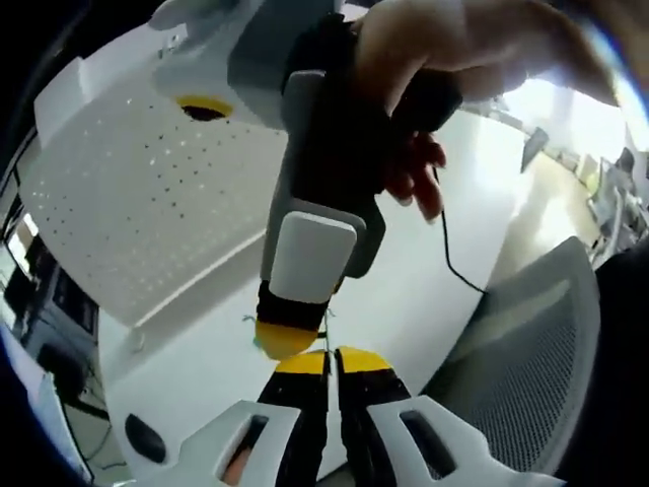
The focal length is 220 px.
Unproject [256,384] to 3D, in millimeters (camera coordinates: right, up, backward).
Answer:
(-91, -173, -224)

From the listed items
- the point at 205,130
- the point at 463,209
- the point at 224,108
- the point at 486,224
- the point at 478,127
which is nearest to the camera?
the point at 224,108

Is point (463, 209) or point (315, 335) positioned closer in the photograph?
point (315, 335)

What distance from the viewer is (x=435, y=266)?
0.315 meters

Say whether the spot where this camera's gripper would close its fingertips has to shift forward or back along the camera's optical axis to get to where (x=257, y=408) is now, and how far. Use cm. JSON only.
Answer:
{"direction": "back", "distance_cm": 7.2}

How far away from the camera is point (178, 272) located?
0.320 metres

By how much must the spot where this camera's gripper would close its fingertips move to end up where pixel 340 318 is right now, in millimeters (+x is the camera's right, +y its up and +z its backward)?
(20, -44, -156)

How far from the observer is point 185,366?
0.239 metres

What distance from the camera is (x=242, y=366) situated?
0.242 m

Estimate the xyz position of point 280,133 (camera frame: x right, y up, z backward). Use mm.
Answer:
(-82, 199, -331)

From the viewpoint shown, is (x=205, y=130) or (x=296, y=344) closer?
(x=296, y=344)

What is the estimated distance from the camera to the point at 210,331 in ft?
0.925

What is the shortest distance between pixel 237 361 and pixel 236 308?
0.087 meters

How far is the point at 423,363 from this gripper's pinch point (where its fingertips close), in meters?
0.178

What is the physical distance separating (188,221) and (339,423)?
0.357m

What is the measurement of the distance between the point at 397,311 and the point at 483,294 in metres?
0.146

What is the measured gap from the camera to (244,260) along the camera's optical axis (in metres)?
0.376

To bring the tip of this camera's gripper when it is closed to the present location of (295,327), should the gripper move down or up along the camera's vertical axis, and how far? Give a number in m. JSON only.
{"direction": "up", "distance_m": 0.019}

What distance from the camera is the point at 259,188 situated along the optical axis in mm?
362

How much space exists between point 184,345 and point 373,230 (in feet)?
1.148

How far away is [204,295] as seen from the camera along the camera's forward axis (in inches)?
12.99

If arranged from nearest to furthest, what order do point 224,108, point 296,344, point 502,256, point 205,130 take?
point 224,108 < point 296,344 < point 205,130 < point 502,256

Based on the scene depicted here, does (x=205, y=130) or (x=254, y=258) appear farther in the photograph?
(x=254, y=258)

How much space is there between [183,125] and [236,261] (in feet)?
0.842

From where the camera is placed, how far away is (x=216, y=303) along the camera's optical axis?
317 mm

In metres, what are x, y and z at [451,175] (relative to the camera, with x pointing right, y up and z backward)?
(0.346, 0.203, -0.505)

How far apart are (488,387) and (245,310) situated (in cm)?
34.3
